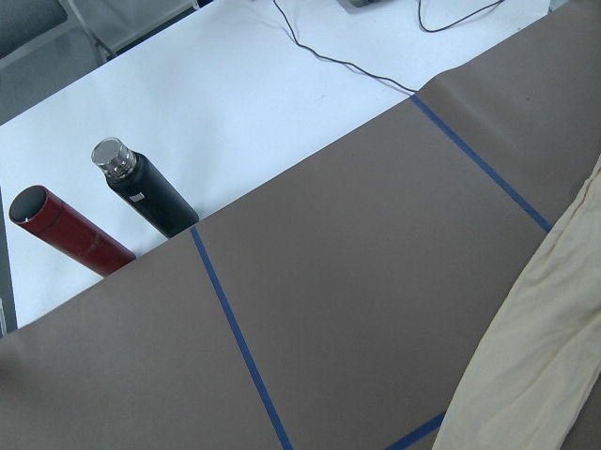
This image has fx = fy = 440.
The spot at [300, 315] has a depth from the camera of 56 cm.
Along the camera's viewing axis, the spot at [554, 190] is 56 cm out.
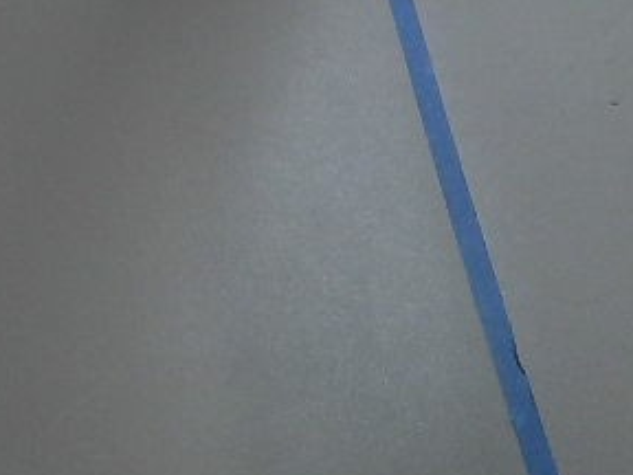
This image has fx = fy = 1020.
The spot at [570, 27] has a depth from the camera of 43 cm.
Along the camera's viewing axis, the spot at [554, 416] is 34 cm out.
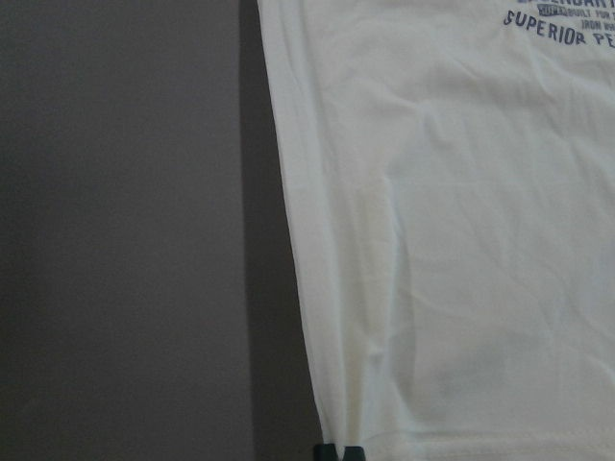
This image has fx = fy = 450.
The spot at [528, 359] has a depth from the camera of 21 cm.
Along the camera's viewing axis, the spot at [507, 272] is 22 cm out.
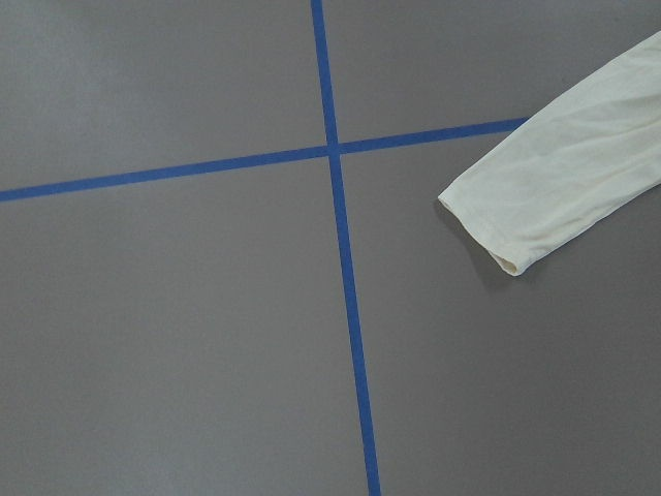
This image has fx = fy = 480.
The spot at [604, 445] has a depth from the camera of 39 cm.
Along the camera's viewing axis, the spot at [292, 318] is 42 cm out.
